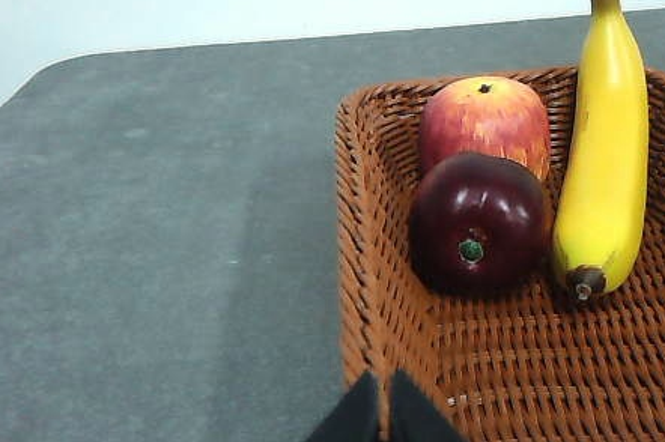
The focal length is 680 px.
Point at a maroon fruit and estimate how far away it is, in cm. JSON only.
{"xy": [482, 215], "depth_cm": 29.0}
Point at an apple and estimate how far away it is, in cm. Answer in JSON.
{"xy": [488, 115], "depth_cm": 33.2}
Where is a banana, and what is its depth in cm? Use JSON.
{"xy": [599, 227], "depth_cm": 29.2}
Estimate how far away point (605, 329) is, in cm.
29.6
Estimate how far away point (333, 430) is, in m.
0.098
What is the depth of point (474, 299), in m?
0.315
